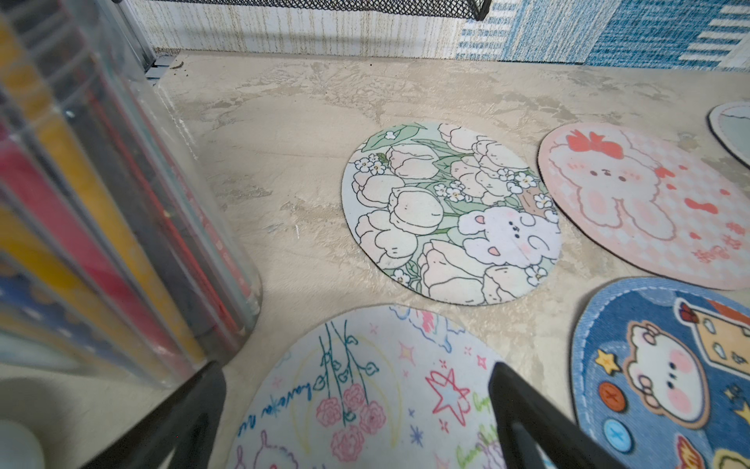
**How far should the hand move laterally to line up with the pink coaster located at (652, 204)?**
0.243 meters right

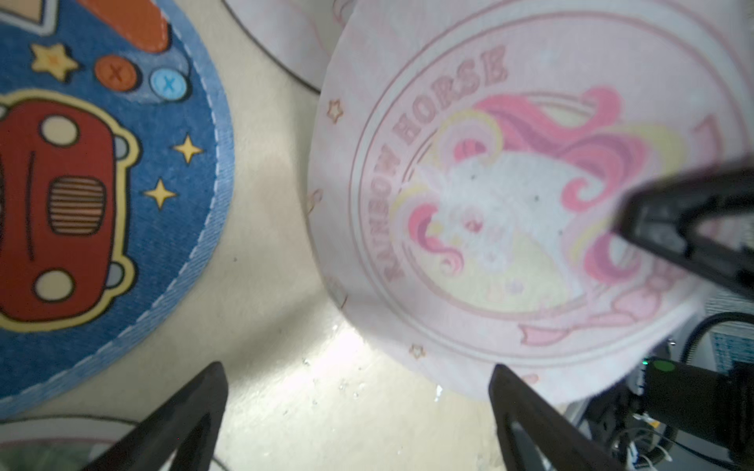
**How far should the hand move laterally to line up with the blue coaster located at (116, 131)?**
0.095 meters left

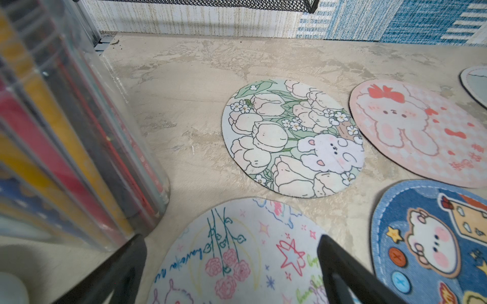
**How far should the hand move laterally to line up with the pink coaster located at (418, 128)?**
0.241 meters right

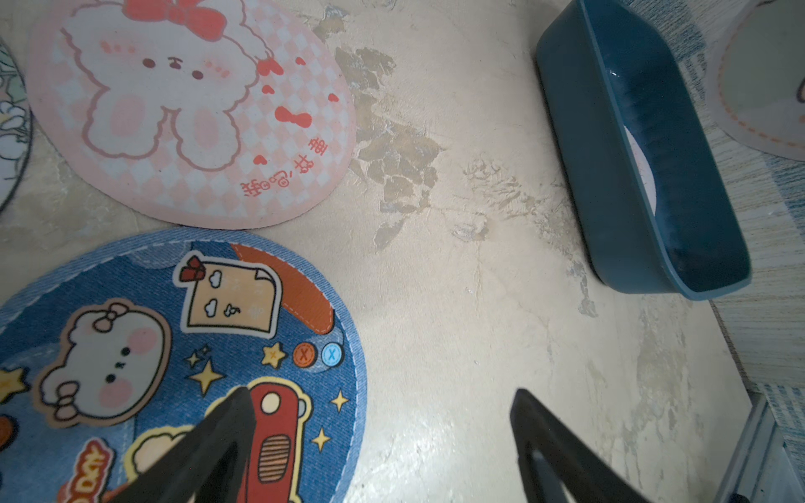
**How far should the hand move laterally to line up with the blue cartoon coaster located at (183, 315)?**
0.106 meters left

